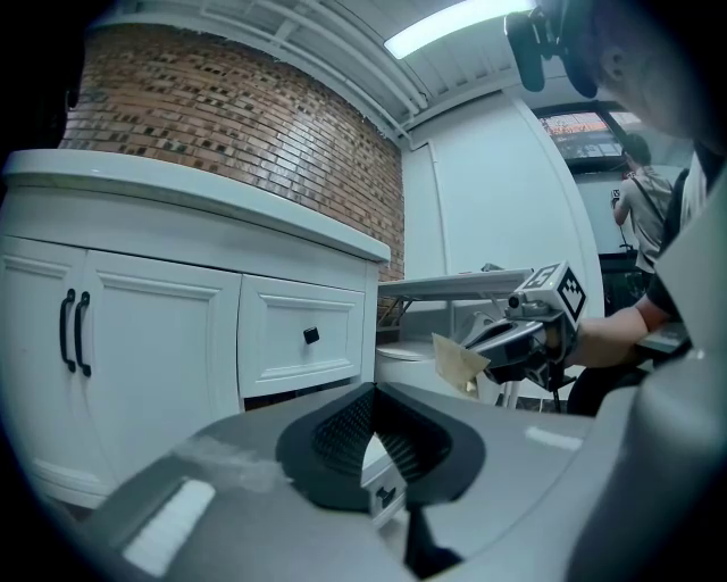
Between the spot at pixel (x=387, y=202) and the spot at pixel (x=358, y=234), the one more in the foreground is the spot at pixel (x=358, y=234).
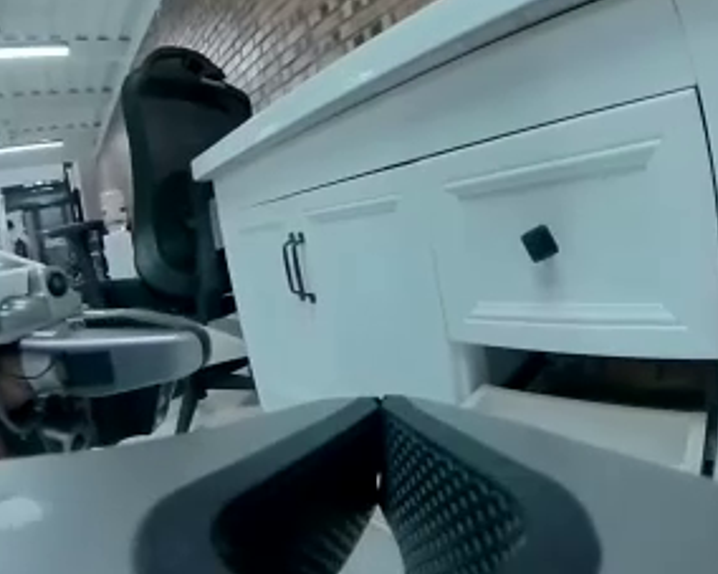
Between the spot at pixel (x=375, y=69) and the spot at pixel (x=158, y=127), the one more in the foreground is the spot at pixel (x=375, y=69).
